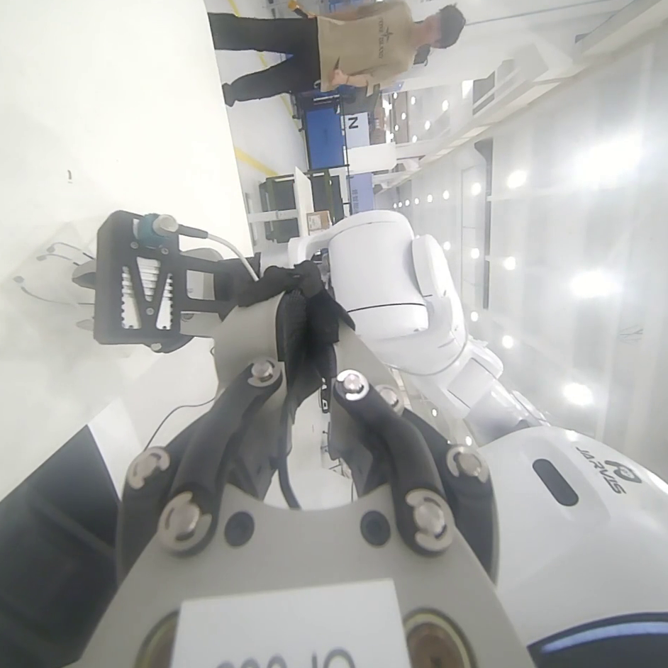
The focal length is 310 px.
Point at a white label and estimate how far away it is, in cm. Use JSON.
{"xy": [341, 632], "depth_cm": 4.8}
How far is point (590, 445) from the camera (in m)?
0.429
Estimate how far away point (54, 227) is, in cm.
26.9
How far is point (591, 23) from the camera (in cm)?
401.1
